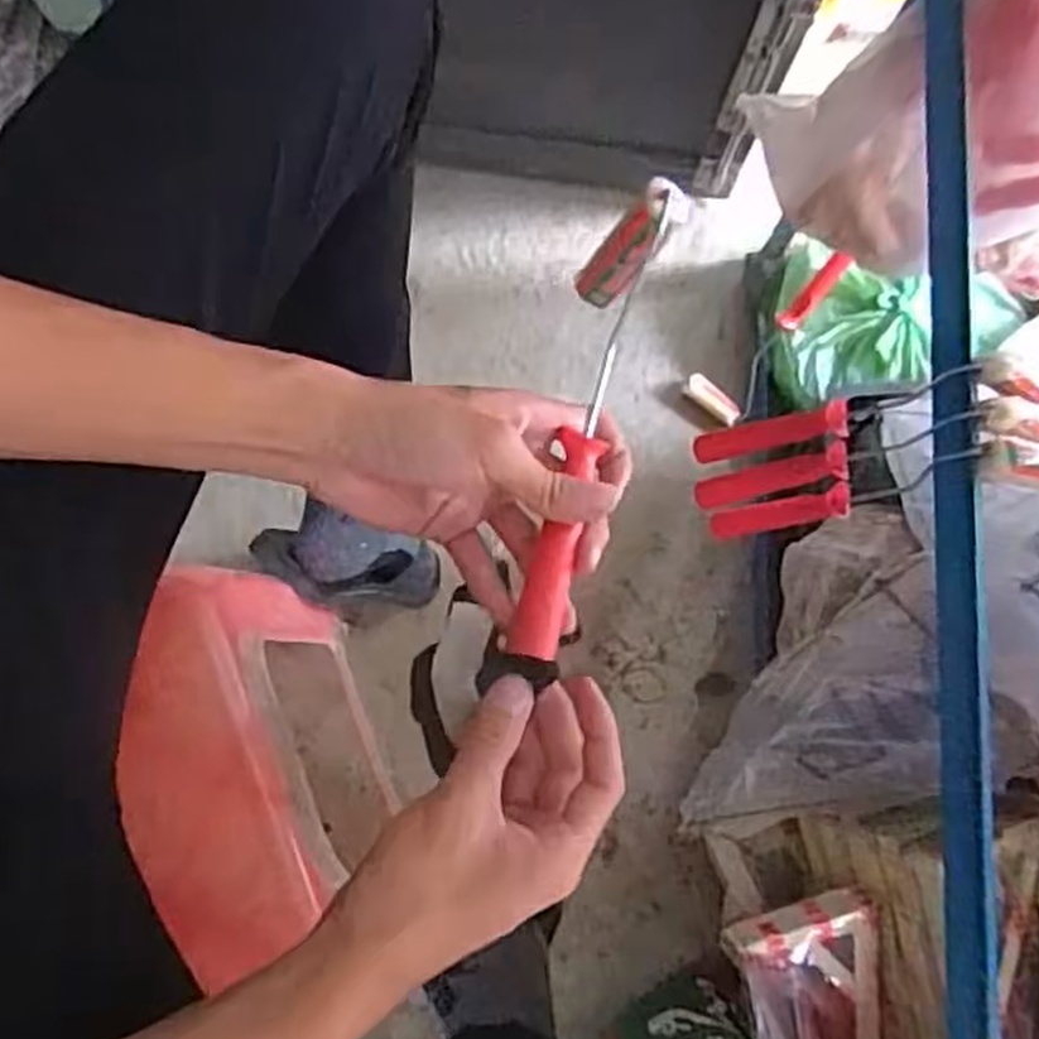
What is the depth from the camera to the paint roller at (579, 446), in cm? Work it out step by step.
Opposite edges: (656, 181), (515, 675)
Physical span across the view ≈ 24.2 cm
Span in pixels = sqrt((656 - 515)^2 + (675 - 181)^2) = 514 px
Focal length ≈ 990 px
Distance = focal length * physical span / span in pixels = 990 * 24.2 / 514 = 46.6 cm
